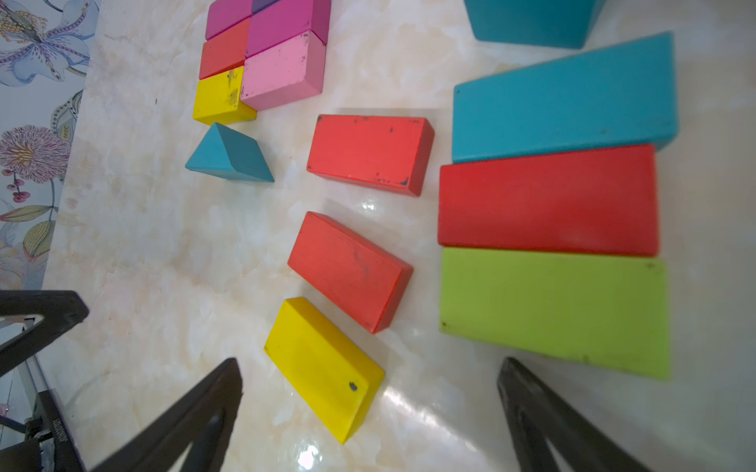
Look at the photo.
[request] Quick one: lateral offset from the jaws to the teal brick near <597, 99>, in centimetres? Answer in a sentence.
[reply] In the left-right direction, the teal brick near <597, 99> is displaced from the claw by 7 centimetres right.
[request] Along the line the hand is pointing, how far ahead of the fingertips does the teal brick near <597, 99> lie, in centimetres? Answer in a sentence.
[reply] The along-axis distance from the fingertips to the teal brick near <597, 99> works out to 3 centimetres.
